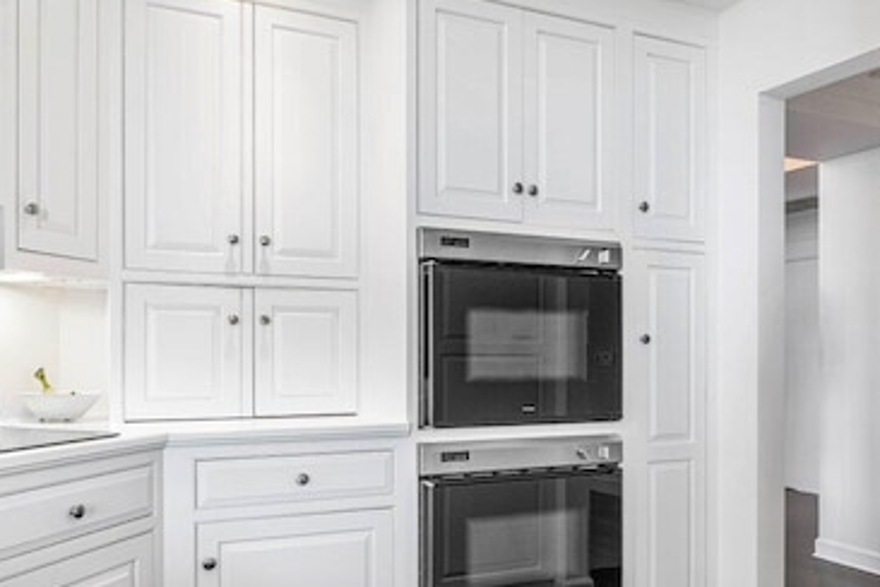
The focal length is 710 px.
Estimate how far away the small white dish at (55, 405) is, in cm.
217.4
